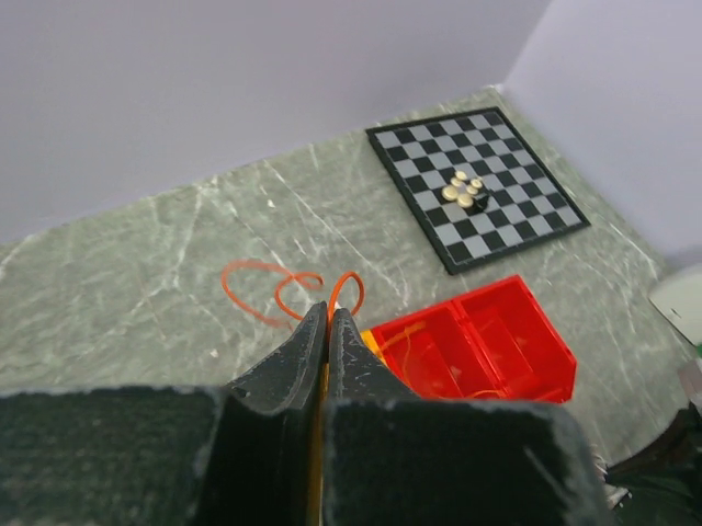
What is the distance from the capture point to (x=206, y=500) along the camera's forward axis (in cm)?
3.4

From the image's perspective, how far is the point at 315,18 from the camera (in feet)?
1.859

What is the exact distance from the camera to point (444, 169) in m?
0.766

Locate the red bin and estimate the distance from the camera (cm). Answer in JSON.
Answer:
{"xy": [472, 351], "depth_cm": 53.8}

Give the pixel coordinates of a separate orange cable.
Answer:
[231,294]

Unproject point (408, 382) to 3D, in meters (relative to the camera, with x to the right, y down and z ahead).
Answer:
(0.080, 0.158, 0.579)

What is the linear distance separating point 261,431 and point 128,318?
0.580m

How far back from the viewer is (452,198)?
72.8 cm

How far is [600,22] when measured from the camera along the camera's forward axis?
76.5cm

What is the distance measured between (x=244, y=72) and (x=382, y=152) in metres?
0.277

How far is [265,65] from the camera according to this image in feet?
1.915

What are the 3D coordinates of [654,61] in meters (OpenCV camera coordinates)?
(0.518, -0.347, 0.721)

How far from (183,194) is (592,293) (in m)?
0.688

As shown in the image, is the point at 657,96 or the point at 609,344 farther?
the point at 657,96

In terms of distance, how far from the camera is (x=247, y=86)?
594 mm

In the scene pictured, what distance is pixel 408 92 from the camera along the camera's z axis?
2.651ft

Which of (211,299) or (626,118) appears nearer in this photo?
(211,299)

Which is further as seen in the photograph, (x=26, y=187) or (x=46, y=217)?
(x=46, y=217)

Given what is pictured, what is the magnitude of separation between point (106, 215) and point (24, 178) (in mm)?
114
